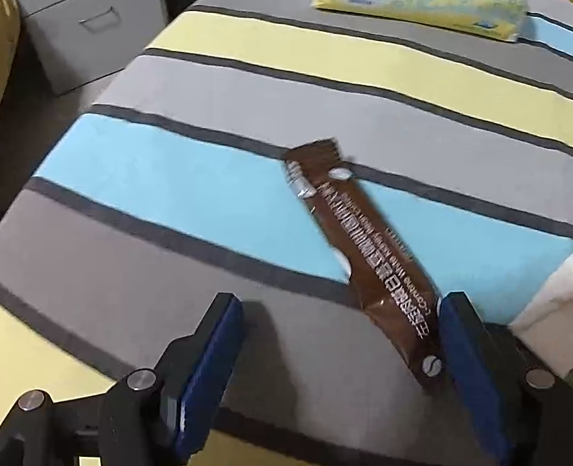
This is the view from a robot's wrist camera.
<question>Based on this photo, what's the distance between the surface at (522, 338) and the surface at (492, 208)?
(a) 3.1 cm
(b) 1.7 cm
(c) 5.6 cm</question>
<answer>c</answer>
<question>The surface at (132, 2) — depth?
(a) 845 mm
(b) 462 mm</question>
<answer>a</answer>
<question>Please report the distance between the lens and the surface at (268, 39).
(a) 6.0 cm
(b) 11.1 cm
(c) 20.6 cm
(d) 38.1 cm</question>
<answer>c</answer>
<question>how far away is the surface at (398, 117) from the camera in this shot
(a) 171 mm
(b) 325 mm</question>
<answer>a</answer>
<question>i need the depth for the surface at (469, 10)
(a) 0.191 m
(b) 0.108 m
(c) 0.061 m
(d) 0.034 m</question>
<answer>a</answer>
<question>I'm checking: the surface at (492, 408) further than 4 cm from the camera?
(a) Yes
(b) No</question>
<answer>a</answer>
